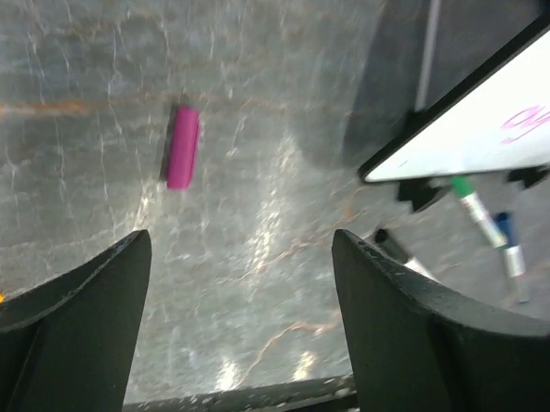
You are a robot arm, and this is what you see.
Where should a robot be, right or left of the marker at <463, 188>, to push it away from the side edge of the picture it's nearest? Return JSON. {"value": "right"}
Is the whiteboard at <545, 114> closest to the left or right edge of the photo? Return JSON. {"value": "right"}
